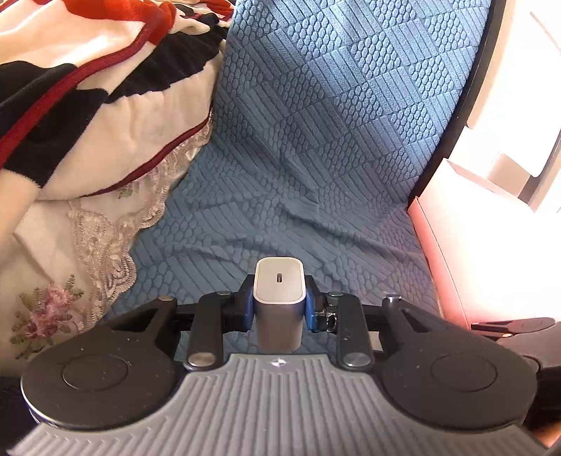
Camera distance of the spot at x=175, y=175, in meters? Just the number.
0.318
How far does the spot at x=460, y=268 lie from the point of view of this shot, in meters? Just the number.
0.275
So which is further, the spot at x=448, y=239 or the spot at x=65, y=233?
spot at x=448, y=239
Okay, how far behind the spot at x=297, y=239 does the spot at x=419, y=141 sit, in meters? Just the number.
0.049
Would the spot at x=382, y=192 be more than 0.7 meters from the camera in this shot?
No
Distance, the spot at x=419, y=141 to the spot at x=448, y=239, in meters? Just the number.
0.159
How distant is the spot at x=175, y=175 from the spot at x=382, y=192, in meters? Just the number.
0.320
